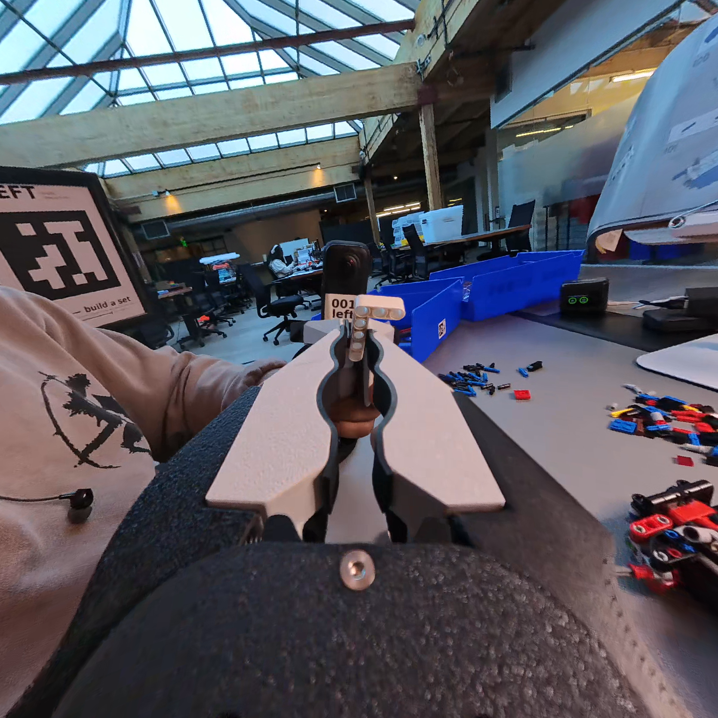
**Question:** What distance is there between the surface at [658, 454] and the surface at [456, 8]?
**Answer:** approx. 555.8 cm

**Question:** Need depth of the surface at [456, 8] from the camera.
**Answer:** approx. 363.7 cm

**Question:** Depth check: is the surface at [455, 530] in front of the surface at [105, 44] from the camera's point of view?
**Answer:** yes

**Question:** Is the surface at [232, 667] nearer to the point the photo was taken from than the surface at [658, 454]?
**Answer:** yes

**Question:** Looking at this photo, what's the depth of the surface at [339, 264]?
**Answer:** approx. 29.0 cm

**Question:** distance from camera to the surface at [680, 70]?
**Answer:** approx. 32.6 cm

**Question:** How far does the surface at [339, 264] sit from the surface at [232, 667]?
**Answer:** approx. 28.3 cm

